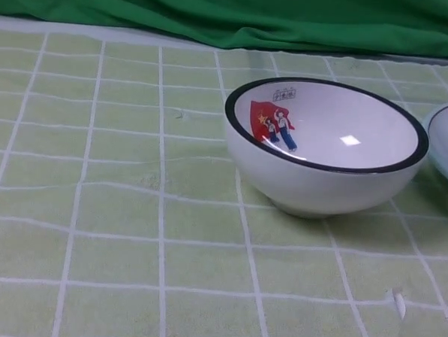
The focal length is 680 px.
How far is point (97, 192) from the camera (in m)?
0.394
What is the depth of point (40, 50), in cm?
55.3
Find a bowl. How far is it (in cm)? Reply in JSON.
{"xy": [326, 144], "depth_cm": 41.9}
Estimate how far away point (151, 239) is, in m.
0.362
